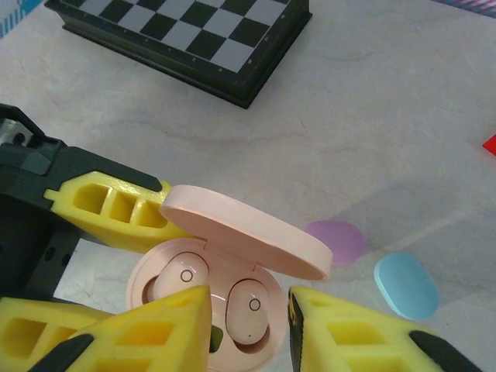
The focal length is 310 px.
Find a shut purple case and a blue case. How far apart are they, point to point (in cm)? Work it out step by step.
Shut purple case: pixel (341, 239), depth ≈ 28.9 cm
Blue case: pixel (407, 284), depth ≈ 26.7 cm
Difference in the image plane ≈ 6.3 cm
Depth difference = 28.9 - 26.7 = 2.2 cm
Distance = √(difference in the image plane² + depth difference²) = √(6.3² + 2.2²) = 6.7 cm
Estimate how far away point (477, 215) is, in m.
0.304
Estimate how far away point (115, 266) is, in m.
0.335
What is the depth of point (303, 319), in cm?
7.0
